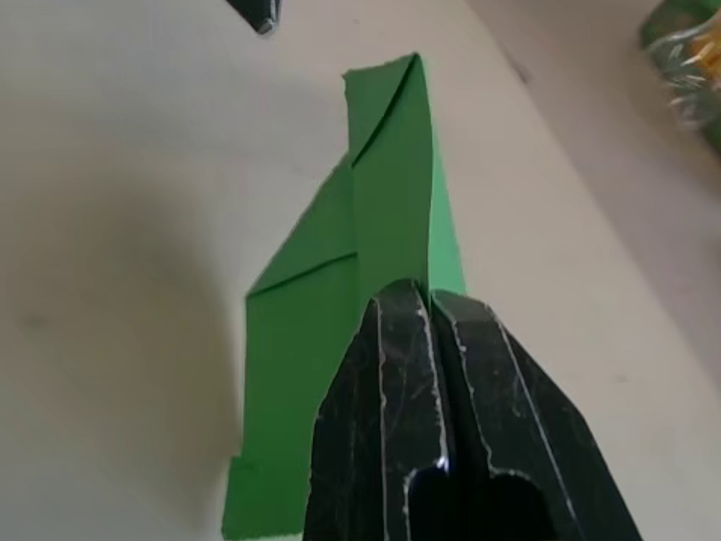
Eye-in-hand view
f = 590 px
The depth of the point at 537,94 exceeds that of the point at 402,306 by 24.8 centimeters.
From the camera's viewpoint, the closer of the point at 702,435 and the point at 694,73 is the point at 702,435.
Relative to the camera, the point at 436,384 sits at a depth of 6.6 centimeters.
